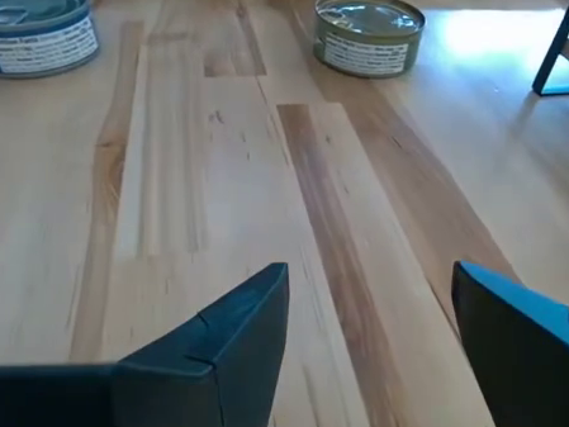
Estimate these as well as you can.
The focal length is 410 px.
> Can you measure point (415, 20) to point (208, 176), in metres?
Around 0.206 m.
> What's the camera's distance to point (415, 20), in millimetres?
Close to 303 mm.
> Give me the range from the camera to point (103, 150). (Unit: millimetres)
The depth is 234 mm.
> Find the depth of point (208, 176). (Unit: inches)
That's 8.7 in.
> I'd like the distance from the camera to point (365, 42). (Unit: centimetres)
That's 28.3 cm.
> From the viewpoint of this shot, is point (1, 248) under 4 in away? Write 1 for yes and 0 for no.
0
